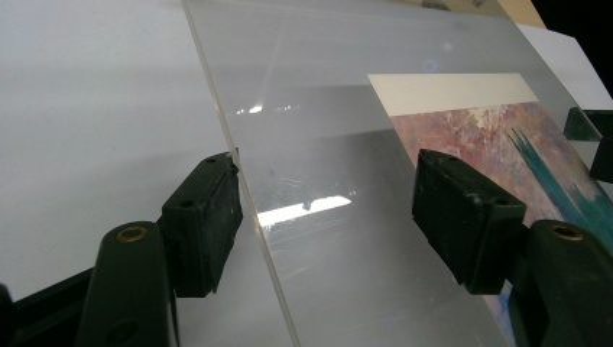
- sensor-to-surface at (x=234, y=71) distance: 14.1 cm
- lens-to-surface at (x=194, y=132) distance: 12.4 cm
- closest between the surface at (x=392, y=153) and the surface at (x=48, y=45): the surface at (x=48, y=45)
